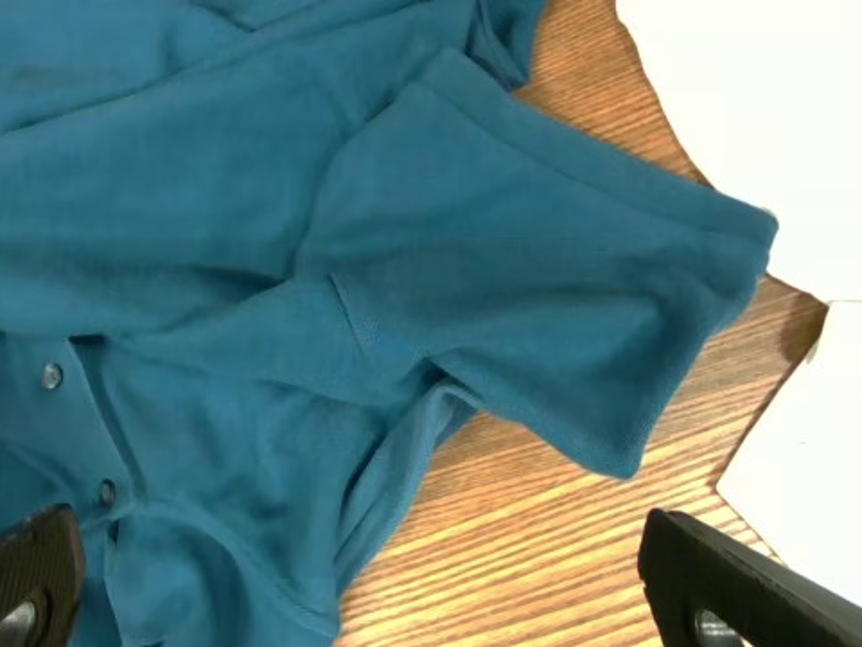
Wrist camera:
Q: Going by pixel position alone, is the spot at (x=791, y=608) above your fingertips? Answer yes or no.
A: no
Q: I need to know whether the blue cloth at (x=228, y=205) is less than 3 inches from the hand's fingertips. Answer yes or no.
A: no
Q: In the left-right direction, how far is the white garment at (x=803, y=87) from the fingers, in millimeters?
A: 183 millimeters to the right
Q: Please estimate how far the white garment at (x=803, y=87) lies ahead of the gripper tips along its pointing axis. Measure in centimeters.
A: 19.6 centimeters
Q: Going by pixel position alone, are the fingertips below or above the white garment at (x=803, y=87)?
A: below
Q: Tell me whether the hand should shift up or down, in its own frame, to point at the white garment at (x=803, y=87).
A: up
